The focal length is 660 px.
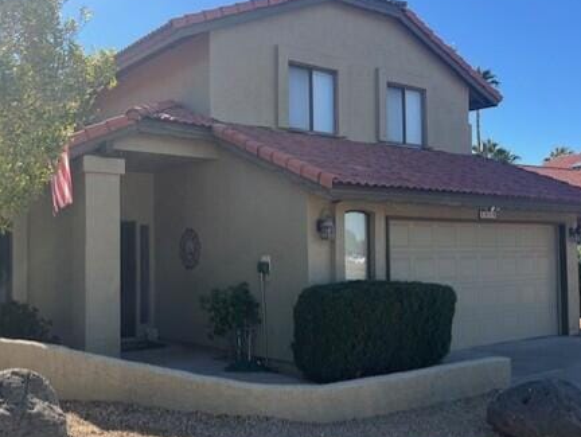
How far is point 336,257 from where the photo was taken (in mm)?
10978

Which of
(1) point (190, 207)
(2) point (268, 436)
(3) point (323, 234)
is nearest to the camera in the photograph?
(2) point (268, 436)

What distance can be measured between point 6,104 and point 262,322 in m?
6.74

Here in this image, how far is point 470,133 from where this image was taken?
17527mm

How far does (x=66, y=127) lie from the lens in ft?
20.6

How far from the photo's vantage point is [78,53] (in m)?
6.62

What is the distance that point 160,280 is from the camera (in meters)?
14.1

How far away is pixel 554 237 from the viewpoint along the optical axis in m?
15.4

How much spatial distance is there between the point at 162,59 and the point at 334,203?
588 cm

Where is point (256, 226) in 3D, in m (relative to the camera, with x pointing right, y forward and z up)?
(-0.61, 11.63, -0.14)

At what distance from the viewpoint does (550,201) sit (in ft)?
44.0

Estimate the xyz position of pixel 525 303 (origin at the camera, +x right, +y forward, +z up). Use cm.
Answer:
(519, 1464, -188)

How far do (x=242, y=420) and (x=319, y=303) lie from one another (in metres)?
2.51

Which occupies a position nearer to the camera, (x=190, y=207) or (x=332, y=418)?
(x=332, y=418)

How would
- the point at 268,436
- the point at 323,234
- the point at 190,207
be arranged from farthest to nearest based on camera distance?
1. the point at 190,207
2. the point at 323,234
3. the point at 268,436

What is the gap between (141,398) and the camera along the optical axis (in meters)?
7.95

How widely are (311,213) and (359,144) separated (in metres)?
4.06

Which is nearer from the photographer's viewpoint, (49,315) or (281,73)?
(49,315)

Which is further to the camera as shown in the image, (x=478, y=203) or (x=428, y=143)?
(x=428, y=143)

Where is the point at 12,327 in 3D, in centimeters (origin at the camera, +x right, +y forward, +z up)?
(-444, 1042, -174)

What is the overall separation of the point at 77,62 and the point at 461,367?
6449mm

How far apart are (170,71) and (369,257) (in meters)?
6.13

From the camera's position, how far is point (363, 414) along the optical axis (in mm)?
8181
